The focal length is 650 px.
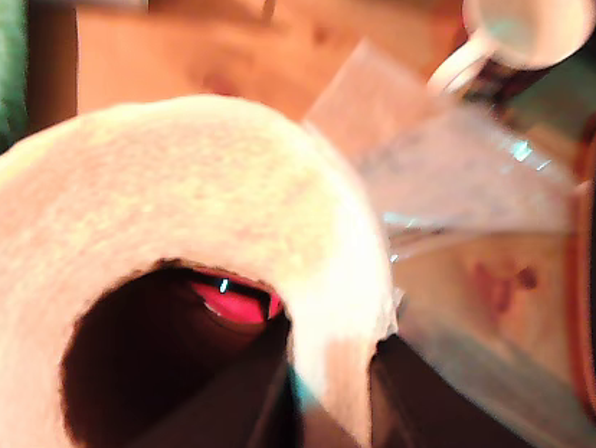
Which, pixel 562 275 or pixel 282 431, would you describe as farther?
pixel 562 275

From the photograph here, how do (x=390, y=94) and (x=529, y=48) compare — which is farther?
(x=390, y=94)

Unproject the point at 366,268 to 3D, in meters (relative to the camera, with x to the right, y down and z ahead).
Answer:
(0.010, 0.007, 0.099)

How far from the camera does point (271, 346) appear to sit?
0.112m

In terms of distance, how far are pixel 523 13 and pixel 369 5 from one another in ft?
0.399

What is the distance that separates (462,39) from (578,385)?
25.7 centimetres

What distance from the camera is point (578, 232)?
475 mm

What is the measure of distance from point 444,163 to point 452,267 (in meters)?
0.078

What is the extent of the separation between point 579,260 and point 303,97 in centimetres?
23.7

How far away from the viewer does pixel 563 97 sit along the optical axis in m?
0.501

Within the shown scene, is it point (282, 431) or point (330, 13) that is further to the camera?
point (330, 13)

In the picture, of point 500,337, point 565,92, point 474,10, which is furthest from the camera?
point 565,92

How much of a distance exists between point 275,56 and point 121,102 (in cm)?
12.1

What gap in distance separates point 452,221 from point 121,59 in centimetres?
27.7

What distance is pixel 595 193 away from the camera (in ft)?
1.474

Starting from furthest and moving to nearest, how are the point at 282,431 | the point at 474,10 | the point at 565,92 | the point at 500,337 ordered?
the point at 565,92 > the point at 500,337 > the point at 474,10 > the point at 282,431

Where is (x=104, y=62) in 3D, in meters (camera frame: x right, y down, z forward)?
(-0.147, -0.123, 0.495)

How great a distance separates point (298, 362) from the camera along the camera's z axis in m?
0.103

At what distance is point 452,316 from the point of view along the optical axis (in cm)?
46.2

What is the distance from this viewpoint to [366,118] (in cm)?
48.9

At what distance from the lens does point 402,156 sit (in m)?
0.484

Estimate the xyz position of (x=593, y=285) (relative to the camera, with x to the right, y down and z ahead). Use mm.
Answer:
(199, 42, 437)

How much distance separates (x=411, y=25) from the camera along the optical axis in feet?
1.668
